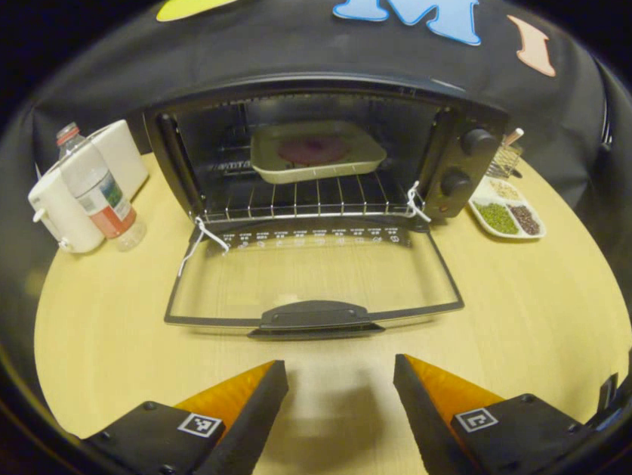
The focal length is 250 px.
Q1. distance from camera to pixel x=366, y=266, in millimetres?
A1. Around 254 millimetres.

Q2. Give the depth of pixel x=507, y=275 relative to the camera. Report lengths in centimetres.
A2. Around 23.3 centimetres.

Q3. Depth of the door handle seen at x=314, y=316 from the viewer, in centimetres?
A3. Around 17.5 centimetres.

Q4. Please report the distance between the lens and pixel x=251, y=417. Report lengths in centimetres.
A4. Around 7.4 centimetres.

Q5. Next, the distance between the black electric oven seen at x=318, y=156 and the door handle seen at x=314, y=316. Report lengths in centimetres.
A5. Around 19.8 centimetres.

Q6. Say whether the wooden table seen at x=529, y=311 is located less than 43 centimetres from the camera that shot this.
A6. Yes.

